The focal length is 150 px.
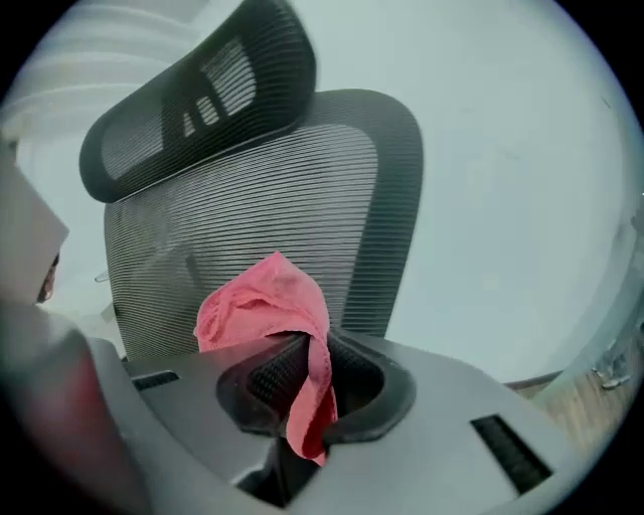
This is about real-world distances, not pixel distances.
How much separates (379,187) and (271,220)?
3.91 inches

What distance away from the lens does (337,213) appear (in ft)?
0.410

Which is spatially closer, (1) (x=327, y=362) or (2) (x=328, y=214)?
(1) (x=327, y=362)

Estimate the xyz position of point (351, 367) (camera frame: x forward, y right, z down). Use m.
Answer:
(0.074, 0.017, 0.064)

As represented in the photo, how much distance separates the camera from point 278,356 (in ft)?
0.220

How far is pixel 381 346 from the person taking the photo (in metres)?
0.072

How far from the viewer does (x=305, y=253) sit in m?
0.131

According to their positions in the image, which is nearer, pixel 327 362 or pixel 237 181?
pixel 327 362

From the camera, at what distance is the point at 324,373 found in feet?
0.313

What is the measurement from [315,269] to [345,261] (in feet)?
0.088

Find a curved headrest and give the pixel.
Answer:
(196,102)

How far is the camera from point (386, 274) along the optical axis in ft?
0.415

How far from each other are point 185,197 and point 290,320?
16.8 centimetres

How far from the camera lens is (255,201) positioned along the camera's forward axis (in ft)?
0.422

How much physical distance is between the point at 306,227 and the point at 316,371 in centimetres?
11.5

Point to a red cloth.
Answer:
(267, 301)

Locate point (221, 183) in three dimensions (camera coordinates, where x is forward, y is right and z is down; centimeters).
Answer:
(12.7, -10.0, -7.2)

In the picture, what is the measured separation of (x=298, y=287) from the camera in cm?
11.7

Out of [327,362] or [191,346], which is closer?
[327,362]
